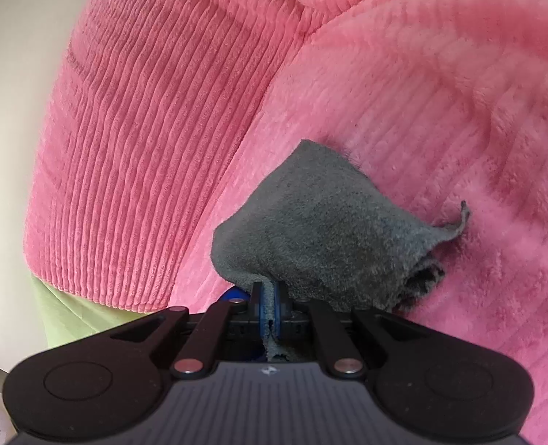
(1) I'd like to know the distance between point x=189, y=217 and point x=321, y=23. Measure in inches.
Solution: Roughly 15.8 inches in a straight line.
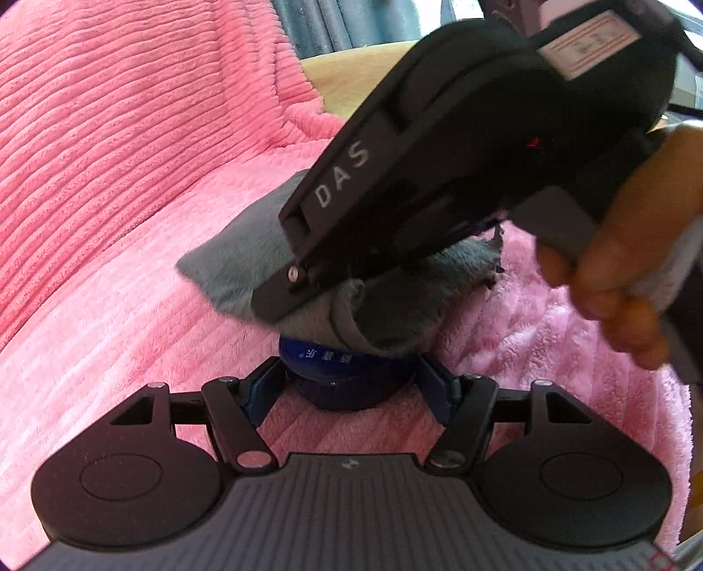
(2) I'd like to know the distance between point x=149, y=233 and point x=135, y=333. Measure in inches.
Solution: Roughly 6.9 inches in a straight line.
